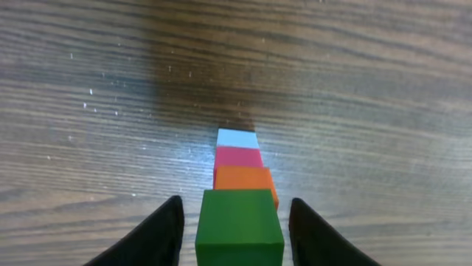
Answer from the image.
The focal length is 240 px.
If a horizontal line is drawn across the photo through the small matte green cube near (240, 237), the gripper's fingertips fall above it.
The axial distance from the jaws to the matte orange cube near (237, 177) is 1.4cm.
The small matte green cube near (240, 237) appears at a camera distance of 7.0cm.
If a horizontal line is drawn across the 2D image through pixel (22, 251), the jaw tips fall above it.
